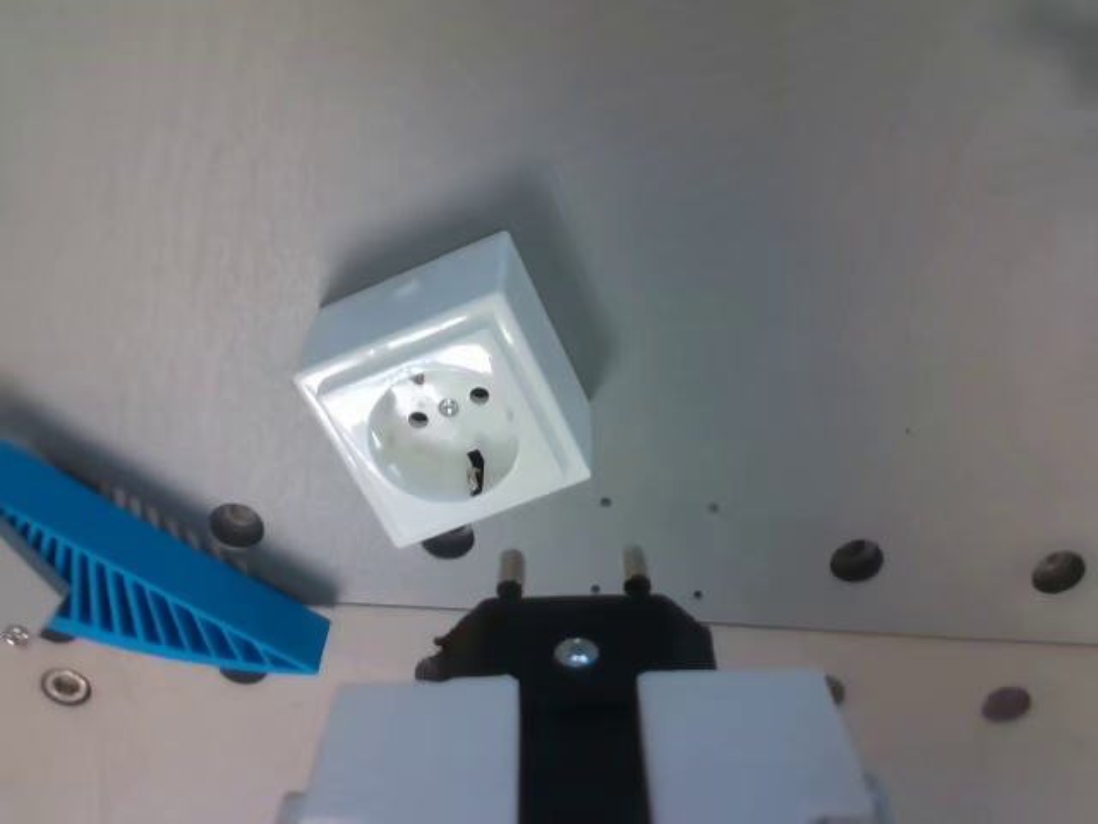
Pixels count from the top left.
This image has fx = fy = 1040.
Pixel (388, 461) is 4.8cm above the table.
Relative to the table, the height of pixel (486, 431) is 3.6cm.
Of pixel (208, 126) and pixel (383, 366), pixel (208, 126) is lower.
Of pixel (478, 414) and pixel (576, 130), pixel (478, 414) is higher.
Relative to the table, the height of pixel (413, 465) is 4.3cm.
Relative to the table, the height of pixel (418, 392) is 3.4cm.
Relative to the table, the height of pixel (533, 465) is 5.0cm.
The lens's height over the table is 28.8cm.
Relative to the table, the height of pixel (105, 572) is 2.8cm.
